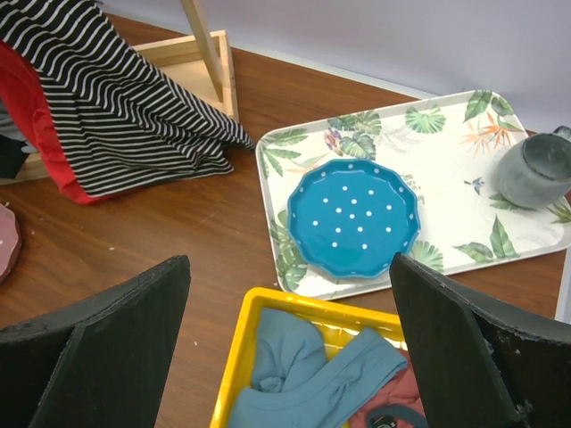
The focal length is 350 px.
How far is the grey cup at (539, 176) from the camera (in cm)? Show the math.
Physical size ≈ 9.8 cm
Edges: (526, 138), (548, 203)
Size in pixels = √((548 − 526)² + (203 − 138)²) = 69 px
Depth = focal length × physical size ÷ size in pixels = 350 × 9.8 ÷ 69 = 49.7 cm
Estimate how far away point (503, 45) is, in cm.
54.4
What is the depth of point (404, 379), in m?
0.433
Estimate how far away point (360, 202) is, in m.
0.545
